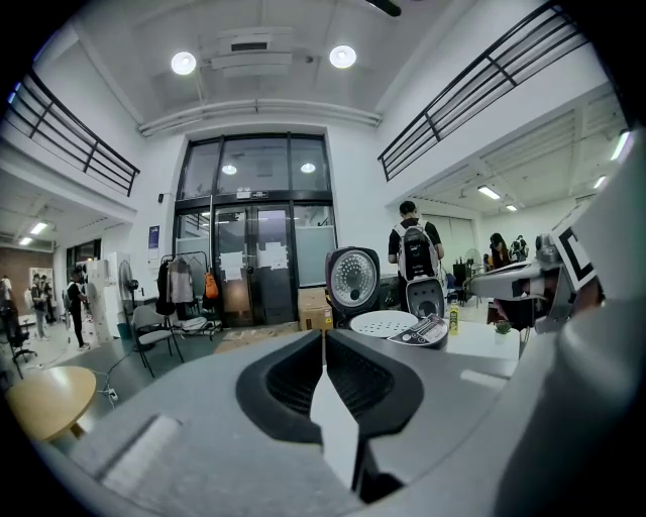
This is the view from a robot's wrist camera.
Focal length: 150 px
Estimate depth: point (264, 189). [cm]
296
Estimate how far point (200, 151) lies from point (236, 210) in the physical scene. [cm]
199
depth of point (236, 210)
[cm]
280
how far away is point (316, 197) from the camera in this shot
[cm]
316
